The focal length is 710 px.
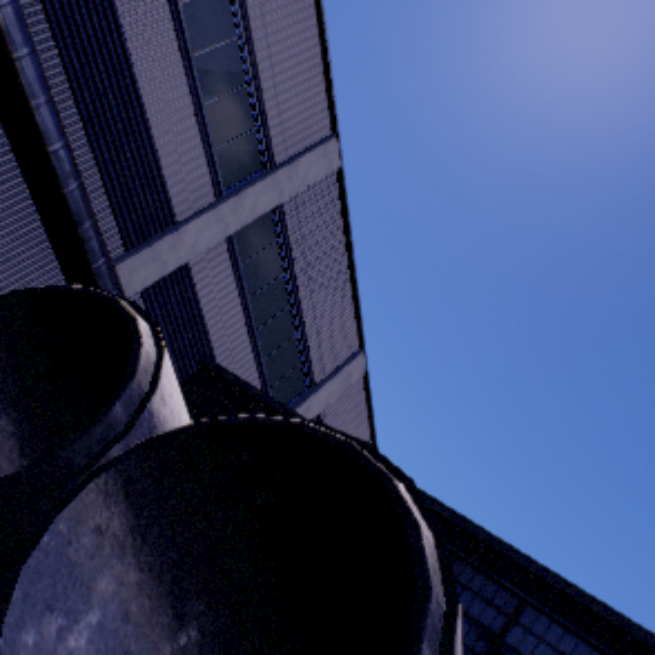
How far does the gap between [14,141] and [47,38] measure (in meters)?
2.34

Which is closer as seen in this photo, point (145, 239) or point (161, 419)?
point (161, 419)

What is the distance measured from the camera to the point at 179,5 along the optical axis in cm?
1454

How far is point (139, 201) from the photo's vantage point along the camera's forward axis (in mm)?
15720

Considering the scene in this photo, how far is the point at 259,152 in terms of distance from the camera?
59.1ft

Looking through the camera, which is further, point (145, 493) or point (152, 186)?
point (152, 186)

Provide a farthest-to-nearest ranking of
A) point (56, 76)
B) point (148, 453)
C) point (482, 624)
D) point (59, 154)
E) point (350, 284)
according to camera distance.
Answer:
point (350, 284)
point (56, 76)
point (59, 154)
point (482, 624)
point (148, 453)

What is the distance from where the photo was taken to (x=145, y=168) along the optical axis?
15.5 metres

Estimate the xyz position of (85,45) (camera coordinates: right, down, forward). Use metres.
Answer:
(-4.72, -5.54, 13.40)

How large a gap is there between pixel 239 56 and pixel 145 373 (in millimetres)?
13855

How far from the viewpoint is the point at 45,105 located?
11.8 metres

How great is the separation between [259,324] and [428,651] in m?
17.9

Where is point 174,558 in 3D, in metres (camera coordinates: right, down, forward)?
(-0.90, 1.33, 4.31)

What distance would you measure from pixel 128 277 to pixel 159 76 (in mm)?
4493

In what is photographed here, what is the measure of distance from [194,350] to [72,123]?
700 centimetres

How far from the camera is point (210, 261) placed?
18.0 m

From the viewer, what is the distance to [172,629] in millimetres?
4596

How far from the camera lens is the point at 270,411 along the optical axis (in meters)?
14.0

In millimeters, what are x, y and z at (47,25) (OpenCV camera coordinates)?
(-5203, -5654, 12718)

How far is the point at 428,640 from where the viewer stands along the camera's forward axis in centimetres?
287

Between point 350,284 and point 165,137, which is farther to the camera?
point 350,284

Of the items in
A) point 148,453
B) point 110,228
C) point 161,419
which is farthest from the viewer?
point 110,228

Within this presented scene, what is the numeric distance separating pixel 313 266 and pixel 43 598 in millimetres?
17997
